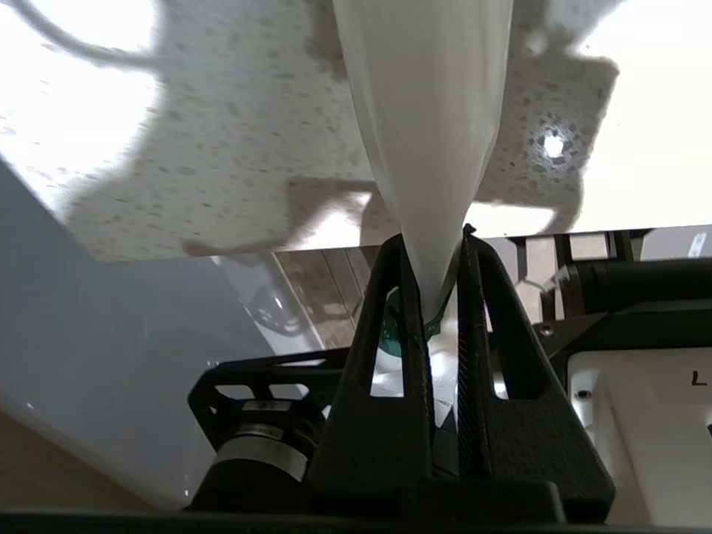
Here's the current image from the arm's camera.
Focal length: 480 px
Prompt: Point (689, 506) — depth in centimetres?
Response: 22.4

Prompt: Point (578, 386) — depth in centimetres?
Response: 32.3

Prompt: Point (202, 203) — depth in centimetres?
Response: 20.3

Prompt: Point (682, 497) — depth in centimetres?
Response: 22.8

